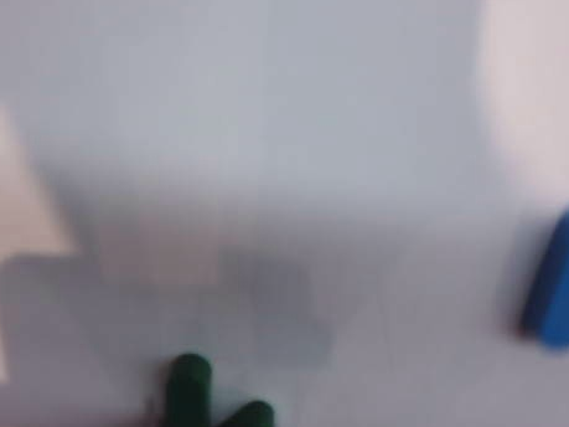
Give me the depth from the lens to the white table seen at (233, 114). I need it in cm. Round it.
Its depth is about 8 cm.
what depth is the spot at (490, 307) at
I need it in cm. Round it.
Around 9 cm.
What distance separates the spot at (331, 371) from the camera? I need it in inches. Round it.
It's 4 in away.
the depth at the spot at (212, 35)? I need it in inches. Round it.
Close to 3 in.
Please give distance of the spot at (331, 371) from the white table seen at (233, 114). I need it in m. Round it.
Around 0.04 m.
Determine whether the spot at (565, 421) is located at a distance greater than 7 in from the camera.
No
